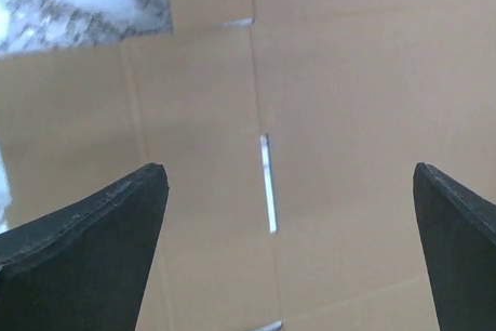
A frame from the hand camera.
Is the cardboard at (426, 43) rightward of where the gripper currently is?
Yes.
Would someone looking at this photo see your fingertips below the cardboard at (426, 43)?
Yes.
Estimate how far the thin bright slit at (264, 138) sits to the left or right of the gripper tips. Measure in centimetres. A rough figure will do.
2 centimetres left.
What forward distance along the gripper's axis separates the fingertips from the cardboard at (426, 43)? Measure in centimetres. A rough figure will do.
14 centimetres.
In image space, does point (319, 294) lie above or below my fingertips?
Below.
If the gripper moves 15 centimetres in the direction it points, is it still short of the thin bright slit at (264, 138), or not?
No.
